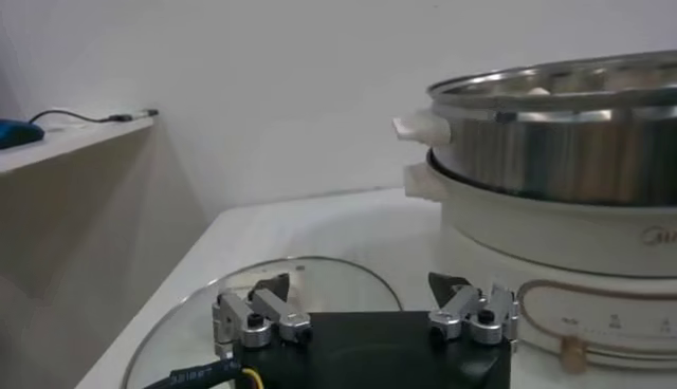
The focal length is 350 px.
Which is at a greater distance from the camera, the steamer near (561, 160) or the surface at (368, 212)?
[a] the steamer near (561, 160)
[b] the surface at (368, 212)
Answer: b
